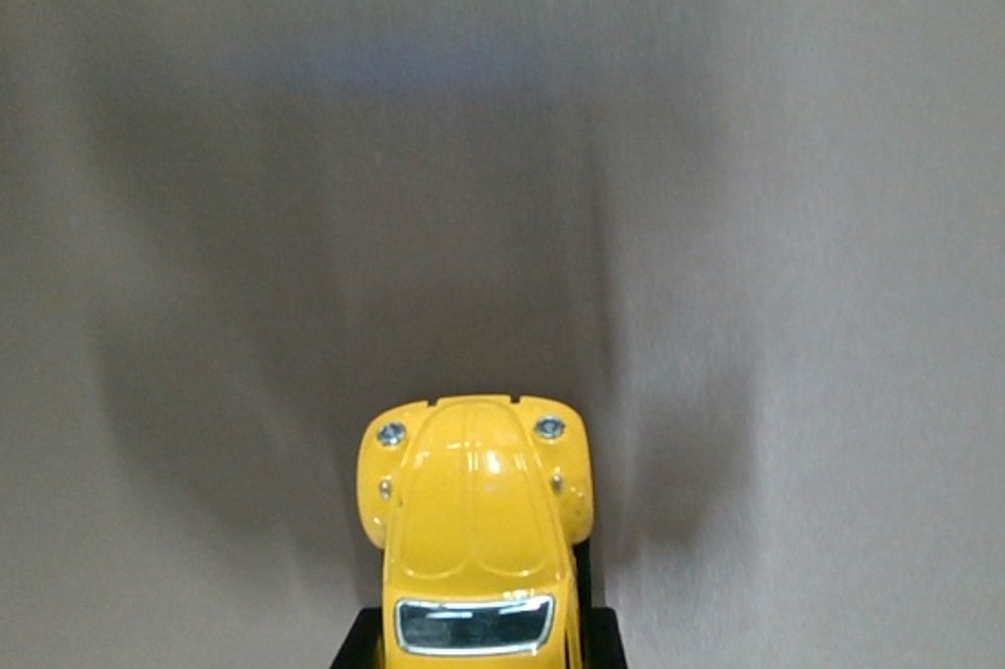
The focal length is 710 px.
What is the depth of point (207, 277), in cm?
14.7
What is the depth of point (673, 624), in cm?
15.9
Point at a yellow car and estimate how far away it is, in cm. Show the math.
Location: (471, 482)
Endpoints: (383, 607), (579, 607)
Size in pixels = 579 - 383 = 196 px
Real size ≈ 3.5 cm
Depth = focal length * real size / size in pixels = 710 * 3.5 / 196 = 12.7 cm
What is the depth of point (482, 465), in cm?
12.7
